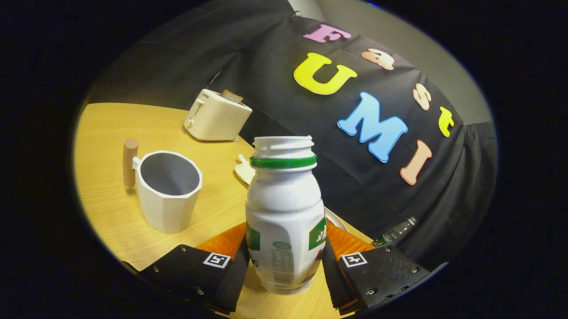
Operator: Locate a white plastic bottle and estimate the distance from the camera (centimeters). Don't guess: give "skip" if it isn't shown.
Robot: (284, 208), 7.9 cm
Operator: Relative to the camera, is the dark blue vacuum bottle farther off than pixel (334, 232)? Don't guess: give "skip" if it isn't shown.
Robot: skip
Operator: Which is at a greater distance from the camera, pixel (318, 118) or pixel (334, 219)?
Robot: Pixel (318, 118)
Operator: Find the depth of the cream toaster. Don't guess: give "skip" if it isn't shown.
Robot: 41.4 cm
